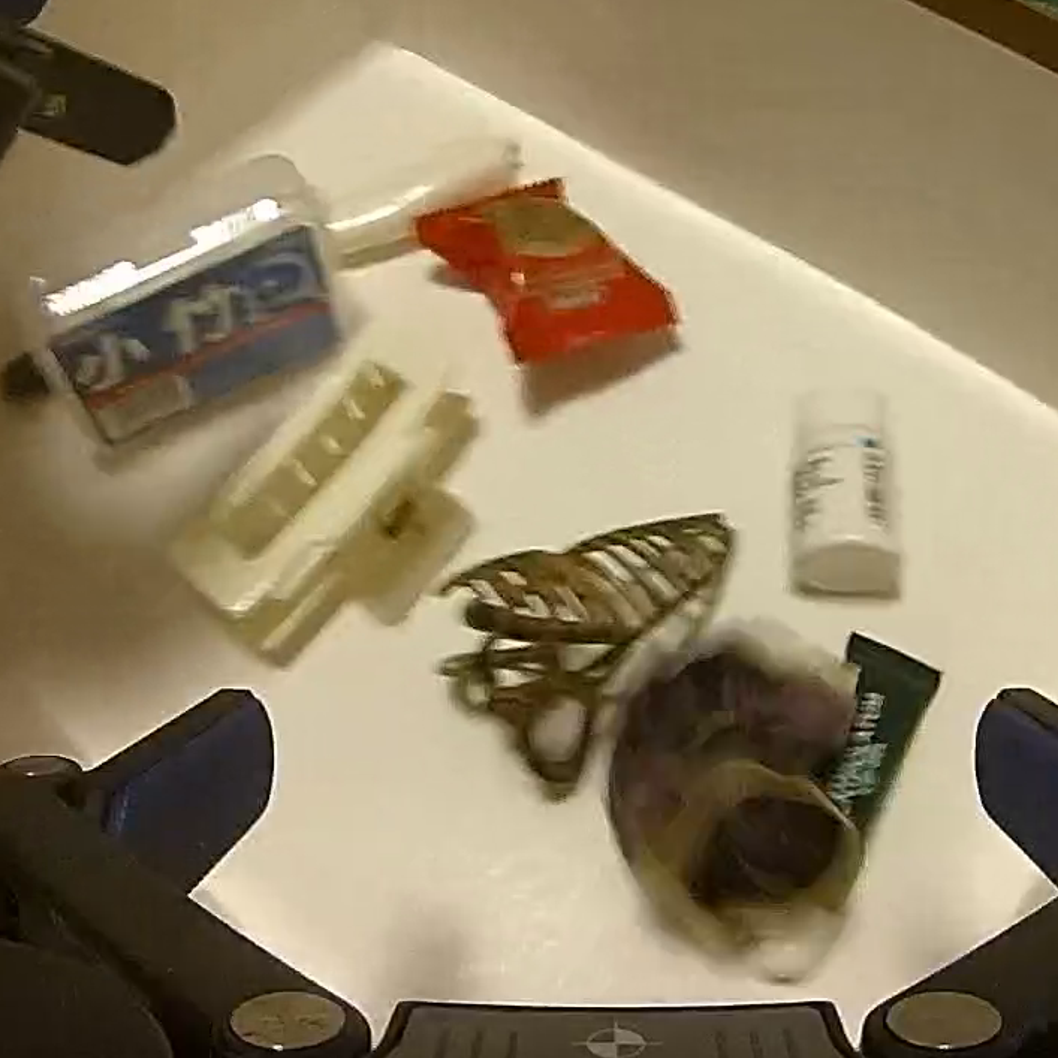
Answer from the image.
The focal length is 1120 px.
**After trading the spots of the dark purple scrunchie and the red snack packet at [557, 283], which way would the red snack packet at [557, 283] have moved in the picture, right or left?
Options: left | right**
right

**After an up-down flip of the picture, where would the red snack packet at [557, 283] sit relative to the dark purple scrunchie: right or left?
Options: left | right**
left

